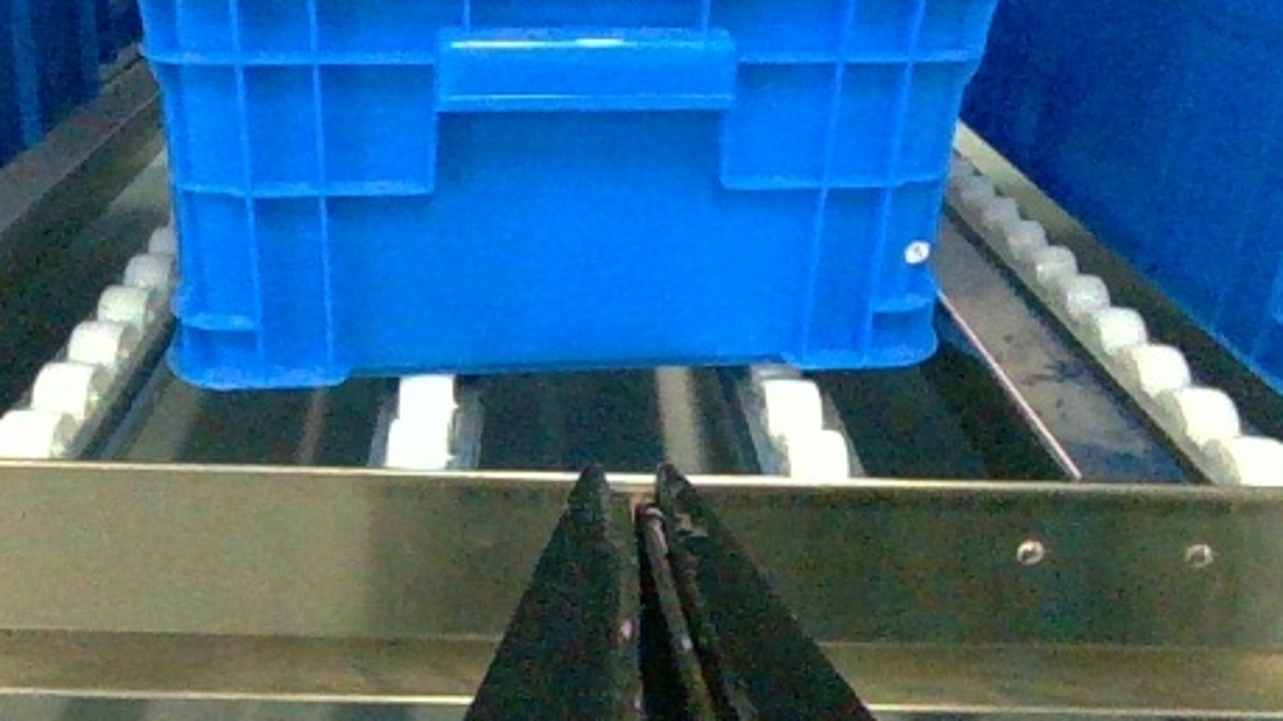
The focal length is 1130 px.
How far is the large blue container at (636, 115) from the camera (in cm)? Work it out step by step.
True size ~ 28.7 cm
Edges: (168, 132), (956, 105)
Size in the image = sqrt((956 - 168)**2 + (132 - 105)**2) = 788 px
Depth = focal length * true size / size in the image = 1130 * 28.7 / 788 = 41.2 cm
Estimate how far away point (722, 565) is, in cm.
8.3
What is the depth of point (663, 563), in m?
0.086
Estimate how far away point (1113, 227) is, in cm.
57.0
